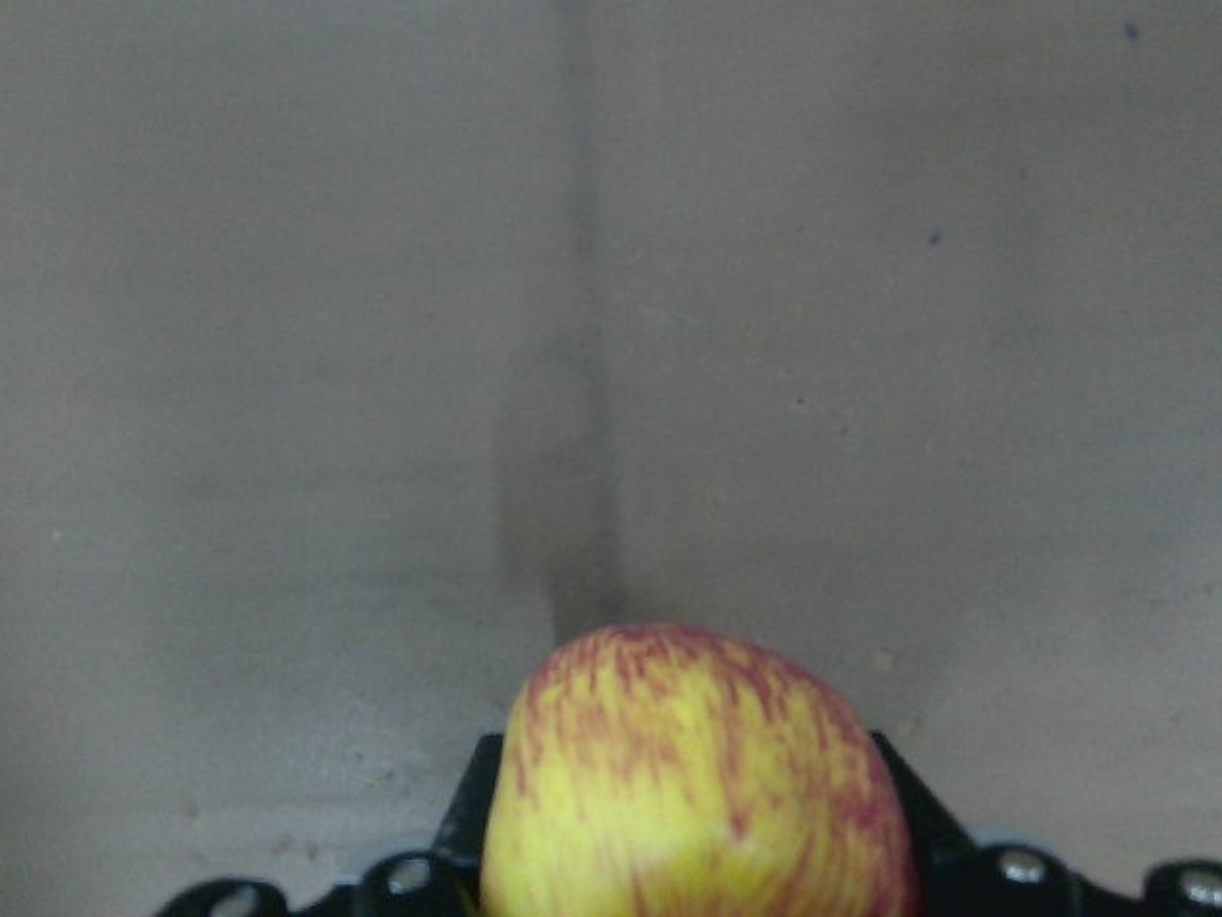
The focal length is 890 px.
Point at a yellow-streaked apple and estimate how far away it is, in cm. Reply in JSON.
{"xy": [684, 774], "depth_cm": 10.6}
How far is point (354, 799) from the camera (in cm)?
16.6
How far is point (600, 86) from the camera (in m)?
0.149
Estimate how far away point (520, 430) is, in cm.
15.7
